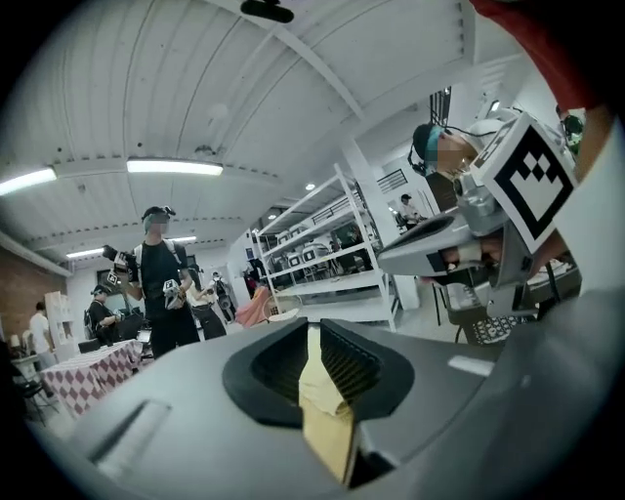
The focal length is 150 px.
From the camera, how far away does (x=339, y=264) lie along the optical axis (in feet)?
8.321

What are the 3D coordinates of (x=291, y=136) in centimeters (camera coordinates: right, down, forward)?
(-31.4, -175.8, 200.2)

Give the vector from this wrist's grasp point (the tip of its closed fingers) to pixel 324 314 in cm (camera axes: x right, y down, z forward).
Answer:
(20.5, 103.6, 210.3)

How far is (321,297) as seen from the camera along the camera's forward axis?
122.29 inches

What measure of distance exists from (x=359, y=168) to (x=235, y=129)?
1.821 meters

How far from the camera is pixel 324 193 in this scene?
2.047 metres

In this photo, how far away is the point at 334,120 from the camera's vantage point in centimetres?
190.4

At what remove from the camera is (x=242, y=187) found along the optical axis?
2.850 m

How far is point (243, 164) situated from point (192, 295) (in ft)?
7.826

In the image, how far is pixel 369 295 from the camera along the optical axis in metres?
2.255

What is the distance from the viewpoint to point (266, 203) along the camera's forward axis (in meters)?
3.718

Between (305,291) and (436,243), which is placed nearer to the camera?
(436,243)

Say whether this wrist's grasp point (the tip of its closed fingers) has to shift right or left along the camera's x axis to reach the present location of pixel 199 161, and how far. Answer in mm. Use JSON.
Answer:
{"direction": "left", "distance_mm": 1403}

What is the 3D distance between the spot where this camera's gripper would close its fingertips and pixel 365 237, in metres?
1.539

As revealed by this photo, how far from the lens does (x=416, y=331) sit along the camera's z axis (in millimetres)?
1221

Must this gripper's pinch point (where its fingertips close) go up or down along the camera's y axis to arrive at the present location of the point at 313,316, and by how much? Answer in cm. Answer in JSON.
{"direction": "down", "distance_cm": 109.7}

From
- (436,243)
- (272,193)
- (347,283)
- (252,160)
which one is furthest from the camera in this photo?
(272,193)

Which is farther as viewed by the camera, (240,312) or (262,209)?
(262,209)

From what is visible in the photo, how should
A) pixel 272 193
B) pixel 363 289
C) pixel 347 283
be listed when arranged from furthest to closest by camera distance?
pixel 272 193 → pixel 363 289 → pixel 347 283

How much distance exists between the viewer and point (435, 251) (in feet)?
0.315

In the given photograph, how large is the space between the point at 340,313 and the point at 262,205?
3260mm

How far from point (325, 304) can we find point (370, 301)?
0.914 meters

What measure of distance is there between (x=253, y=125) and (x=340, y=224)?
188.5 cm

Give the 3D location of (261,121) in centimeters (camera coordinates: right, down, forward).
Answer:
(-67.0, -168.2, 156.1)

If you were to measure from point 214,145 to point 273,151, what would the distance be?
0.967 metres

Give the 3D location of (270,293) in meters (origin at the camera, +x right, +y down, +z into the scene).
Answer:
(-0.820, 0.930, 2.791)

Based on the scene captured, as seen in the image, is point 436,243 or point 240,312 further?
point 240,312
